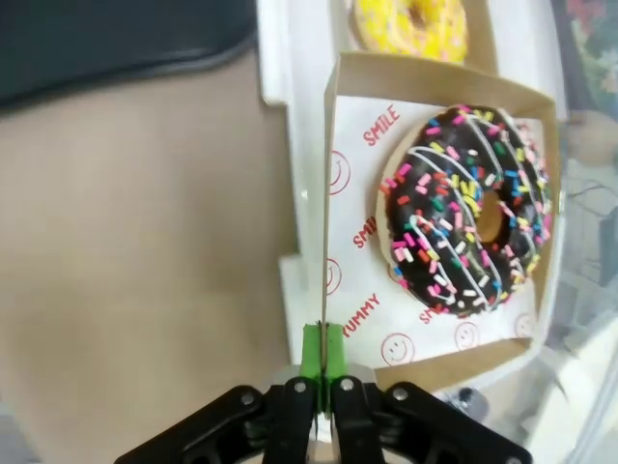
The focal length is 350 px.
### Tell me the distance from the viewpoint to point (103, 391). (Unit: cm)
23.2 cm

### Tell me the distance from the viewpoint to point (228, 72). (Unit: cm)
21.0 cm

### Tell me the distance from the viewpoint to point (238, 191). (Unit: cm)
23.0 cm

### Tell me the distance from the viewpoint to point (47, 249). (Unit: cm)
20.0 cm

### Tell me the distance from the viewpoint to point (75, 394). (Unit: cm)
22.6 cm

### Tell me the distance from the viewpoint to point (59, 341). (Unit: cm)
21.4 cm

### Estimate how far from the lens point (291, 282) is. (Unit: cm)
22.8 cm

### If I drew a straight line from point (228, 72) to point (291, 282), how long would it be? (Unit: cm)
14.6 cm

